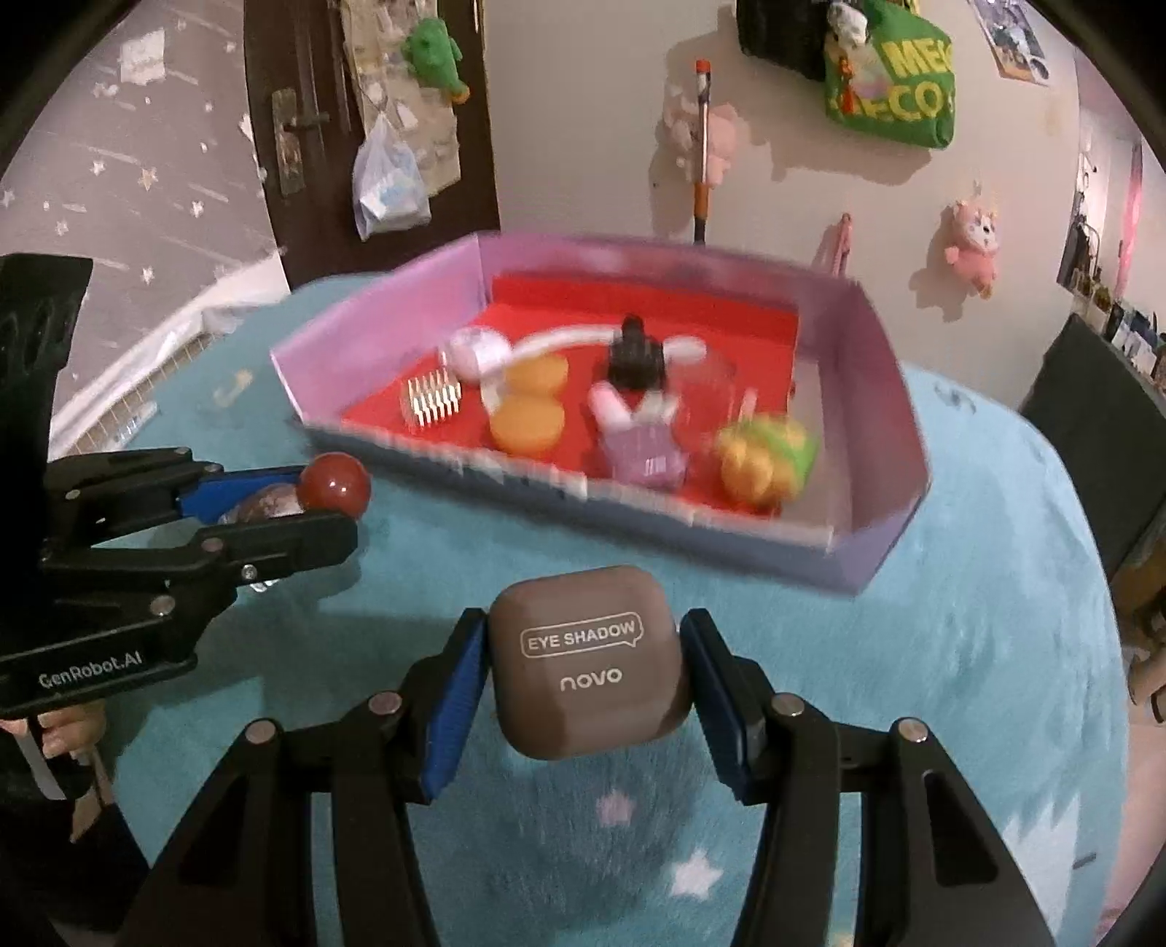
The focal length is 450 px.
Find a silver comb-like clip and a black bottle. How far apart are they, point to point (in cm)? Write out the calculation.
Silver comb-like clip: at (432, 399), depth: about 22.8 cm
Black bottle: at (632, 358), depth: about 25.2 cm
Offset across the image: about 11.5 cm
Depth offset = 25.2 - 22.8 = 2.4 cm
Distance = sqrt(offset across the image^2 + depth offset^2) = sqrt(11.5^2 + 2.4^2) = 11.7 cm
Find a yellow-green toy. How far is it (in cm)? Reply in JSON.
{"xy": [766, 456], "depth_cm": 17.1}
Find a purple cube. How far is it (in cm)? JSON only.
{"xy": [646, 452], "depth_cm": 19.3}
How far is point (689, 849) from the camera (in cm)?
10.4
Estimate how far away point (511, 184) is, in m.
1.143
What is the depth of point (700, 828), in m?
0.108
